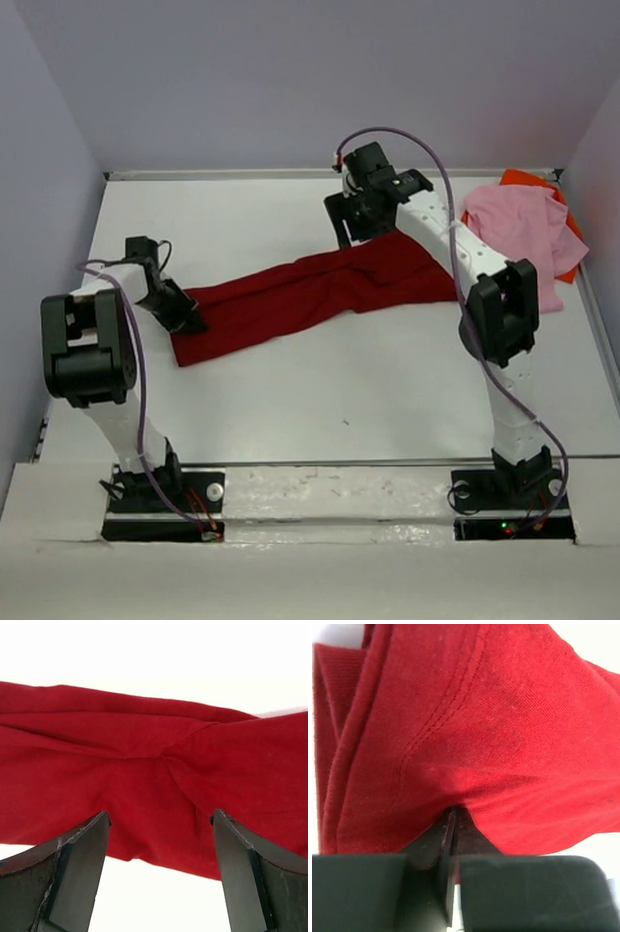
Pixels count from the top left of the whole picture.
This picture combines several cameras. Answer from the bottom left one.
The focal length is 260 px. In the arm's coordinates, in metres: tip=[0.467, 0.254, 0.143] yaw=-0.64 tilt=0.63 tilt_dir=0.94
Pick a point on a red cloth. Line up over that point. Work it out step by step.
Red cloth: pixel (156, 780)
Going straight down, the gripper lands at: (166, 774)
Error right in the image ~ -0.010 m
Error up in the image ~ -0.005 m
Image right, in the arm's axes = (cos(yaw), sin(yaw)) = (cos(-0.64), sin(-0.64)) = (0.802, -0.597)
Image up, in the arm's axes = (-sin(yaw), cos(yaw)) = (0.597, 0.802)
Move = error right * image right + error up * image up = -0.010 * (0.802, -0.597) + (-0.005) * (0.597, 0.802) = (-0.011, 0.002) m
New position = tip + move = (0.467, 0.254) + (-0.011, 0.002) = (0.456, 0.256) m
Length of the move = sqrt((-0.011)**2 + 0.002**2) = 0.011 m
Lined up already (within 0.02 m)? 0.011 < 0.02, so yes
